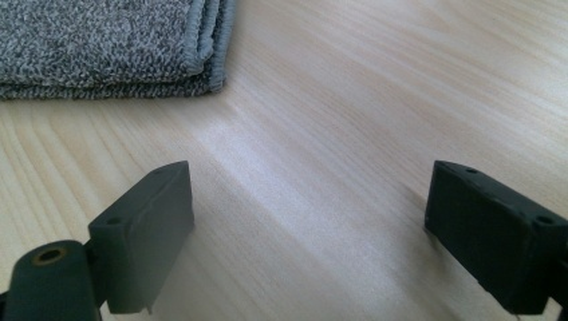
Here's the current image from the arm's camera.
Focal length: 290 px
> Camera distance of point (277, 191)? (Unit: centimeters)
10.6 cm
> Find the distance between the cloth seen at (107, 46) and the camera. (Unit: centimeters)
11.2 cm
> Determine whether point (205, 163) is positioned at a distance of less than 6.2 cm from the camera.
nope
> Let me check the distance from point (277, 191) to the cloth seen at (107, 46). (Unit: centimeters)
8.7 cm
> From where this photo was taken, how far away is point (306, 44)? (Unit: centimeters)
14.3 cm
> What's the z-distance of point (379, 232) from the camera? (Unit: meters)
0.099 m
